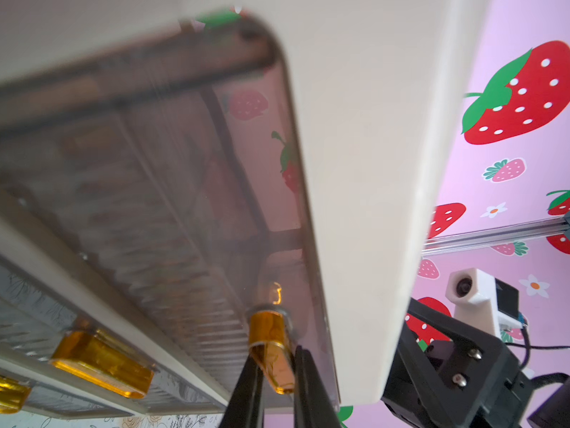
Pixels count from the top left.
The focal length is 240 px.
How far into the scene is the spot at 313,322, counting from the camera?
It's about 95 mm away.
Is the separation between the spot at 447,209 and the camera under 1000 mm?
yes
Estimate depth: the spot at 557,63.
Approximately 401 mm.
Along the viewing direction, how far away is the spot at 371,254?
That's 61 mm.
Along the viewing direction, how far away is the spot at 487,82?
The camera is 406 mm from the spot at 487,82.
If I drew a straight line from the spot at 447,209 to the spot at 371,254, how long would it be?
Estimated: 714 mm.
